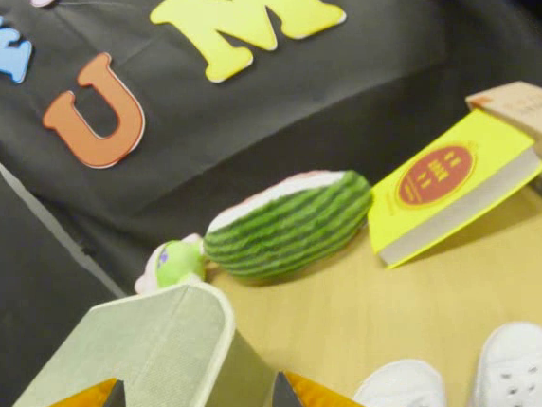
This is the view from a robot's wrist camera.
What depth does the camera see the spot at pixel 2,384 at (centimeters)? The camera is 47.0 cm from the spot at pixel 2,384.
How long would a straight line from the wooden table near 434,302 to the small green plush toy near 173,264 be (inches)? Close to 17.6 in.
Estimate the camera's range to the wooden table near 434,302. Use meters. It's about 0.304 m away.
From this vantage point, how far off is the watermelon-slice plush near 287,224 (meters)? About 0.437 m from the camera.
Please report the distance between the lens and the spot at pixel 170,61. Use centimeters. Estimated at 59.9 cm.
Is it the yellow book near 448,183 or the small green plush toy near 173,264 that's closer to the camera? The yellow book is in front.
